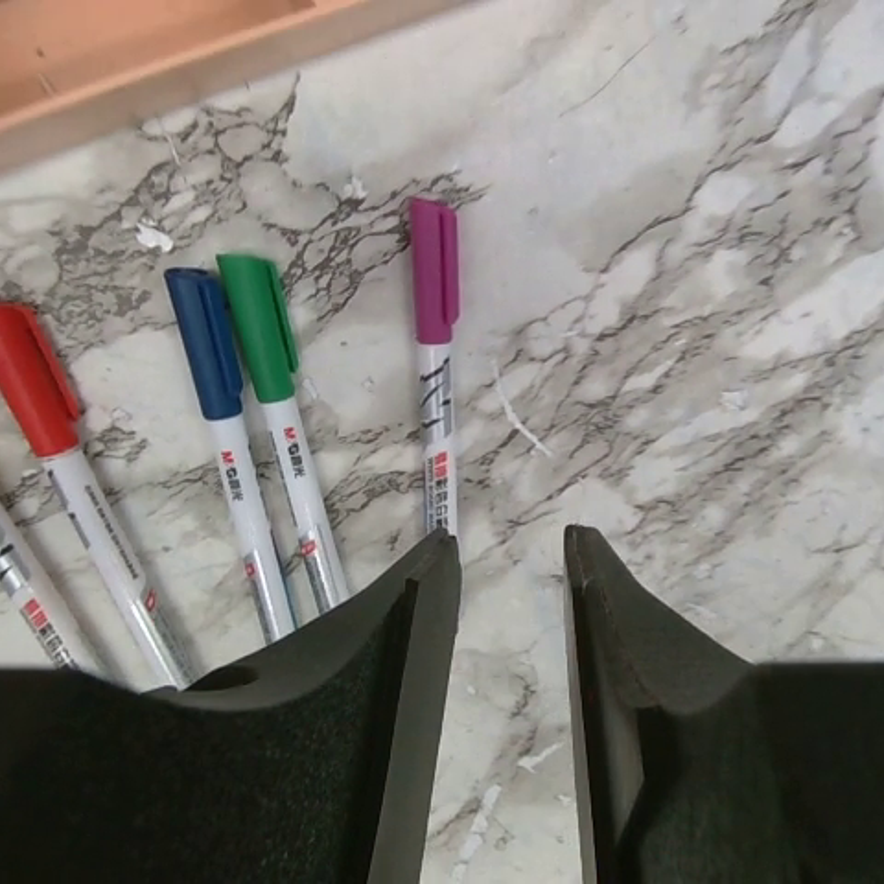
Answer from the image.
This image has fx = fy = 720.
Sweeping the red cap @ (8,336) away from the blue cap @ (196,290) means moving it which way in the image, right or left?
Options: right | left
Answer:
left
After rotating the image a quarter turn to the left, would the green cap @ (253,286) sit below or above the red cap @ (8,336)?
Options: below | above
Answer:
above
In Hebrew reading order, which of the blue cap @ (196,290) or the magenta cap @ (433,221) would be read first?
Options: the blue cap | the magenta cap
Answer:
the magenta cap
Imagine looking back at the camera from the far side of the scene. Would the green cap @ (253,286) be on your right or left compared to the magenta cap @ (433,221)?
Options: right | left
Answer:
right
